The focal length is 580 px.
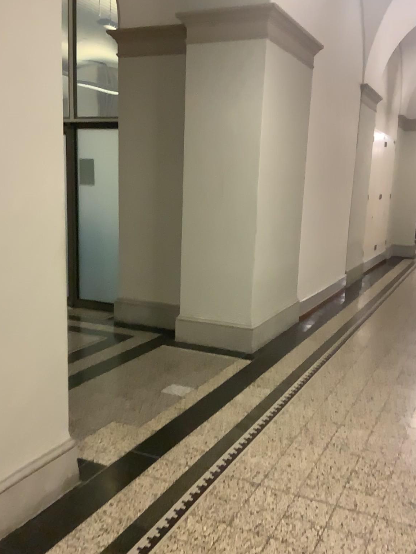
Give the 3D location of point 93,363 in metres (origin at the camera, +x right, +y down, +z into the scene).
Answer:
(-0.96, 0.73, 4.79)

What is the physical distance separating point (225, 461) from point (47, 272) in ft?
4.76

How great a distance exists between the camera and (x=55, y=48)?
2.59 meters

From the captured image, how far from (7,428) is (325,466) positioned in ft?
5.66

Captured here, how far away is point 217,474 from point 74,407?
50.0 inches

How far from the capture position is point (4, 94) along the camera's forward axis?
2.34m

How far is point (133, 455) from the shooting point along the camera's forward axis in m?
3.24

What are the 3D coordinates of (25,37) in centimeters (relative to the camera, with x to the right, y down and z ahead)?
(-75, -99, 242)

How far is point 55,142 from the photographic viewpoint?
2.65 m

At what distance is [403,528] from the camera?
2645 millimetres

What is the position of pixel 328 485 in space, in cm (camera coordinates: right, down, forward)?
(63, 109, 299)

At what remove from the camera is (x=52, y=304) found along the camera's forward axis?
109 inches

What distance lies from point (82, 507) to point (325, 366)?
2.65 m

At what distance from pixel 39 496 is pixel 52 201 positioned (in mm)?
1393

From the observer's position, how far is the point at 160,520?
2637 millimetres

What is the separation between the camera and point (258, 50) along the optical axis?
504cm

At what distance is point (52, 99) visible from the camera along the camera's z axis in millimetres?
2602

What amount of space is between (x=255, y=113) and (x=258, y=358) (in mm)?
2109
